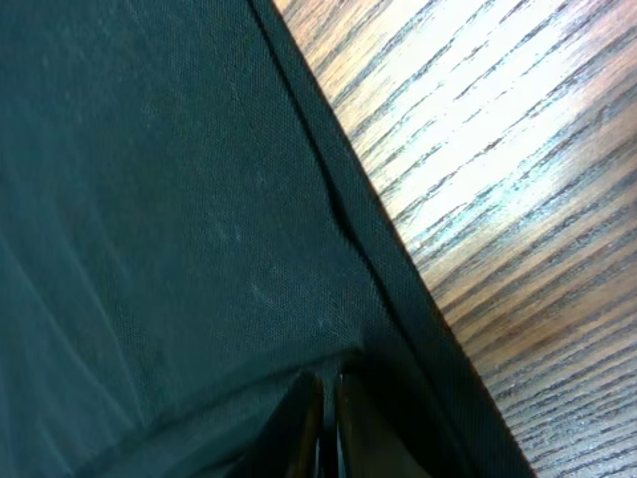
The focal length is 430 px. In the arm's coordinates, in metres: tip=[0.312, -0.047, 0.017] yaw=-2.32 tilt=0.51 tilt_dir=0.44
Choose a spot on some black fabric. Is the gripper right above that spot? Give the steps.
Black fabric: at (158, 260)
Going straight down, the gripper lands at: (368, 347)
Offset right in the picture ≈ -0.082 m
Offset up in the picture ≈ 0.011 m
Picture right, in the arm's axes = (cos(yaw), sin(yaw)) = (cos(-2.32), sin(-2.32)) = (-0.681, -0.732)
Picture up, in the arm's axes = (-sin(yaw), cos(yaw)) = (0.732, -0.681)
Move = offset right · picture right + offset up · picture up = -0.082 · (-0.681, -0.732) + 0.011 · (0.732, -0.681) = (0.064, 0.053) m
Target = tip + move = (0.312, -0.047) + (0.064, 0.053) = (0.376, 0.006) m
Length of the move = √(0.064² + 0.053²) = 0.083 m
Lined up (within 0.02 m)? 0.083 ≥ 0.02, so no
